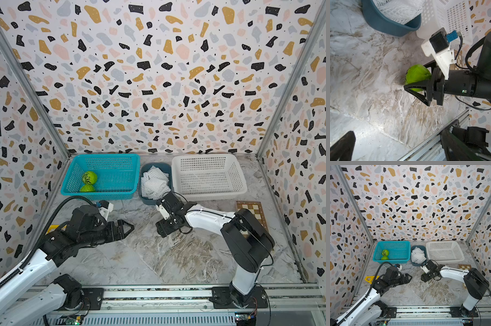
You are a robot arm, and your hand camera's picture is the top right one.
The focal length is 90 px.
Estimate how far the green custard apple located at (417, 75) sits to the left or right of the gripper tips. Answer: Close to 0.050 metres right.
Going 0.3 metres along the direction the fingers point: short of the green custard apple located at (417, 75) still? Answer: no
